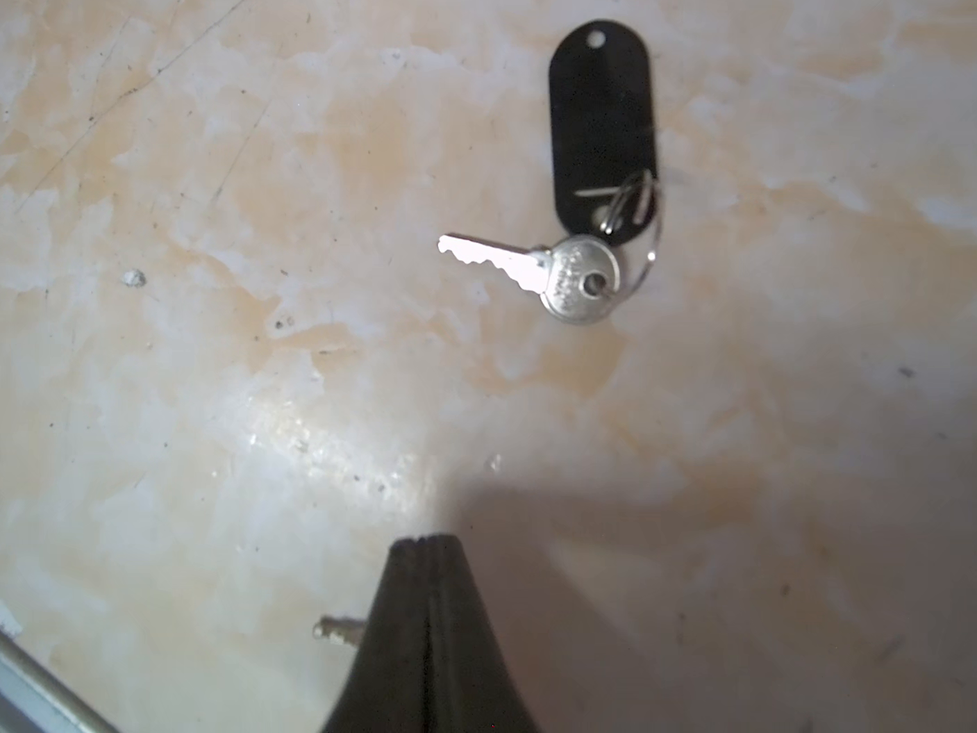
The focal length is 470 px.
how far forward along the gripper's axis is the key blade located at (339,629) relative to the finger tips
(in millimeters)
7 millimeters

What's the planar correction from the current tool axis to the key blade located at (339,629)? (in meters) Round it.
0.02 meters to the left and 0.03 meters down

